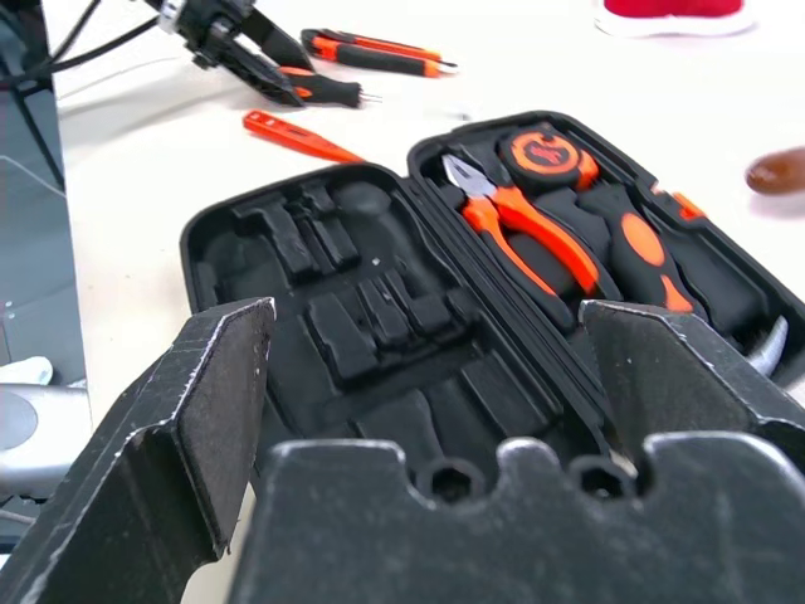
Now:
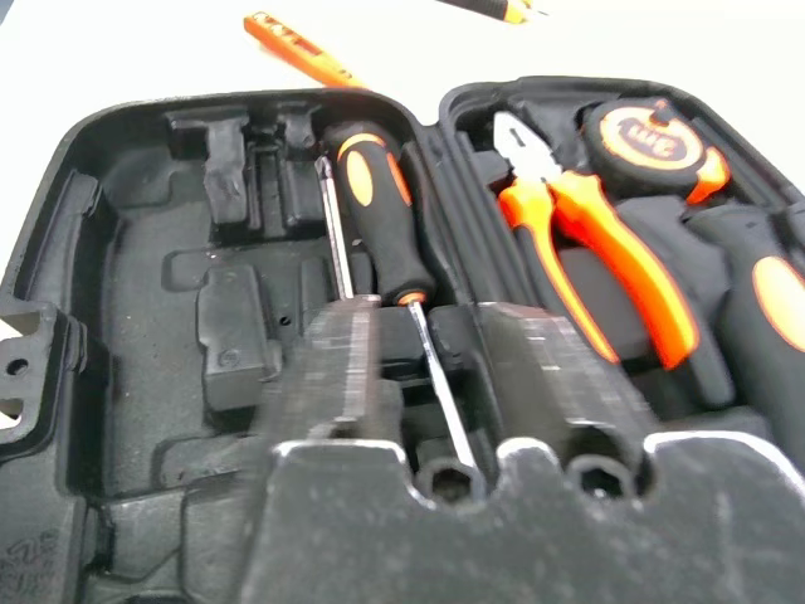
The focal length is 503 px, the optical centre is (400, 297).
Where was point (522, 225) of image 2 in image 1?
[483, 229]
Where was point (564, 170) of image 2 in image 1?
[497, 187]
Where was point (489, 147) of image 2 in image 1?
[447, 182]
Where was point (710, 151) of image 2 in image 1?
[583, 152]
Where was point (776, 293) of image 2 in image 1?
[636, 235]
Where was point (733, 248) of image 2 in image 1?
[608, 214]
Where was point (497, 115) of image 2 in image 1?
[444, 158]
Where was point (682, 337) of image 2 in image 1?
[591, 274]
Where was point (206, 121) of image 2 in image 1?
[259, 207]
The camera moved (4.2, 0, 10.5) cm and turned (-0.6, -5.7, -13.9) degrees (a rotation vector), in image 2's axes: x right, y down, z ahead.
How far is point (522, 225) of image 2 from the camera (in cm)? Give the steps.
Match in image 1: (483, 229)
Lens distortion: small
With the camera's turn undone = (483, 229) rotated by (0.6, 5.7, 13.9) degrees = (550, 251)
Parallax in x = 550 − 522 = 28 px
Pixels from centre = 550 − 400 = 150 px
Depth = (focal length × move right − pixels from centre × move ahead) / parallax = (503 × 4.2 − 150 × 10.5) / 28 = (2112.6 − 1575) / 28 = 537.6 / 28 = 19.2 cm
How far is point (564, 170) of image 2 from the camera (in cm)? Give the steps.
Match in image 1: (497, 187)
Lens distortion: small
With the camera's turn undone = (497, 187) rotated by (0.6, 5.7, 13.9) degrees = (575, 212)
Parallax in y = 212 − 170 = 42 px
Pixels from centre = 212 − 297 = -85 px
Depth = (focal length × move down − pixels from centre × move ahead) / parallax = (503 × 0 − (-85) × 10.5) / 42 = (0 − (-892.5)) / 42 = 892.5 / 42 = 21.2 cm
